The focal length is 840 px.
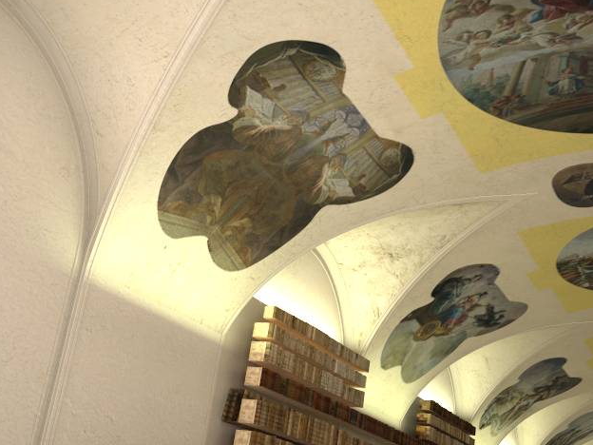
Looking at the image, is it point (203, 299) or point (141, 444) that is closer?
point (141, 444)

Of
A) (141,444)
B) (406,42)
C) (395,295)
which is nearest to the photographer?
(406,42)

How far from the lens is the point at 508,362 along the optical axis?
22097 mm

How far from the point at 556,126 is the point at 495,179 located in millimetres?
1667

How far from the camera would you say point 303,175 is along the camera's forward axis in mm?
11872

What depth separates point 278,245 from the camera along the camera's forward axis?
12742 mm

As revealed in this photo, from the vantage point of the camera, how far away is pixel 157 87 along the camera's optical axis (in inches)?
377

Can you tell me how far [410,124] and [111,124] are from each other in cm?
407

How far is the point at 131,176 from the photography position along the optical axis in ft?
33.2

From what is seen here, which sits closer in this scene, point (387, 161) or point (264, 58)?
point (264, 58)

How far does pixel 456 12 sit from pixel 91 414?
636cm

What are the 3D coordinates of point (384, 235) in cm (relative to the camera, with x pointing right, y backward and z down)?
(159, -1521, 23)

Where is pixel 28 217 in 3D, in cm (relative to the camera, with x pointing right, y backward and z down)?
(-296, -947, -5)

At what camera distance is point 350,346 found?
16.7 meters

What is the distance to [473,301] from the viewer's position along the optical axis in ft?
57.8

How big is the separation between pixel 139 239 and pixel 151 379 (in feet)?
6.31

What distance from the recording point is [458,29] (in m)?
9.91

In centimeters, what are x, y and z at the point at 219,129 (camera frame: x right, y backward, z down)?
(-94, -1045, -114)

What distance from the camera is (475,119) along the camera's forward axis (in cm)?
1170

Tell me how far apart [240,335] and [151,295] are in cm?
250

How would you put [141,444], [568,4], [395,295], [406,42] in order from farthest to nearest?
[395,295] > [141,444] > [406,42] > [568,4]

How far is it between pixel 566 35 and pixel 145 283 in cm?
607

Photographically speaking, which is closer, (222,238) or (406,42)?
(406,42)
